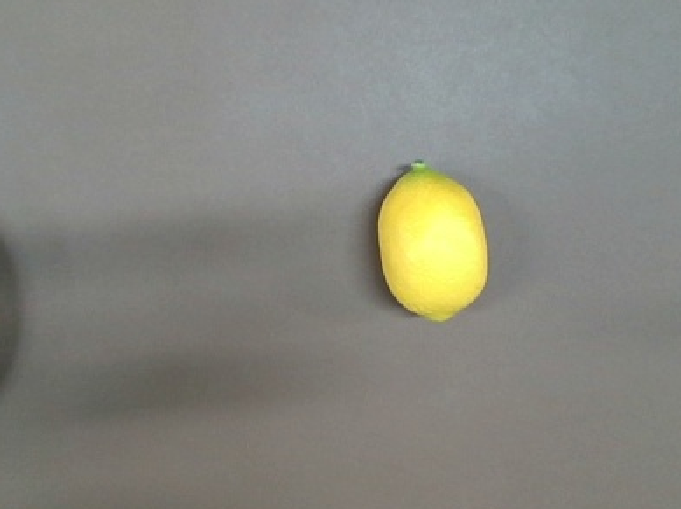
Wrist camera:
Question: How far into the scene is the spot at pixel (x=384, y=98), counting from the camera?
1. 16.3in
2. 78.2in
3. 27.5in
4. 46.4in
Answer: 1.

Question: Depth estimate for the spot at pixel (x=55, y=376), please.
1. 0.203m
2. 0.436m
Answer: 2.

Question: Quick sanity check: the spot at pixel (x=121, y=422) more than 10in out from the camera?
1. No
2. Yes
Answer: 2.

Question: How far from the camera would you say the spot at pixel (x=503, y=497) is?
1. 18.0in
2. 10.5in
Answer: 1.

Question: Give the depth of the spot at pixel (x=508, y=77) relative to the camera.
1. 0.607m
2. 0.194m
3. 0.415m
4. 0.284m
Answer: 3.

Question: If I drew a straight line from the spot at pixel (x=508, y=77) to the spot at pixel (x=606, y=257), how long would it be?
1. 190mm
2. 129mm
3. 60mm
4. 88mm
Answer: 2.

